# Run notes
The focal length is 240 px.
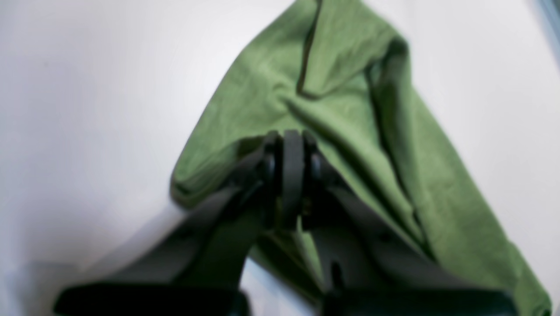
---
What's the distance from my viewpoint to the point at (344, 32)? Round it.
0.20 meters
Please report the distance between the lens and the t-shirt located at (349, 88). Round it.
0.21 meters
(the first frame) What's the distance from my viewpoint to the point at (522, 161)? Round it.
0.28 meters
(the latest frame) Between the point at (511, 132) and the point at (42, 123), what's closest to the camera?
the point at (42, 123)
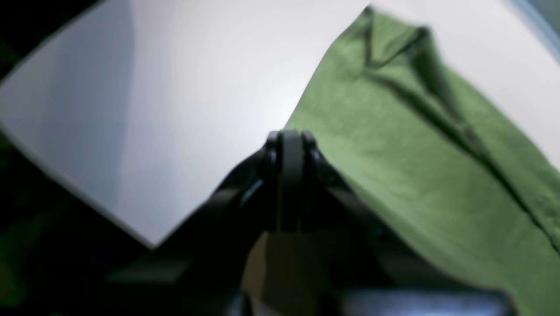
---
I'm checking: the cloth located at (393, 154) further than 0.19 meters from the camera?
yes
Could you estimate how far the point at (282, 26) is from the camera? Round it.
0.29 meters
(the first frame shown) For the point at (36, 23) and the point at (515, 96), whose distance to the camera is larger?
the point at (515, 96)
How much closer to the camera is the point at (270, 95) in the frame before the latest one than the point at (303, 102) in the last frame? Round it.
0.08 meters
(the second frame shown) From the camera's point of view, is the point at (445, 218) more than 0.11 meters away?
yes
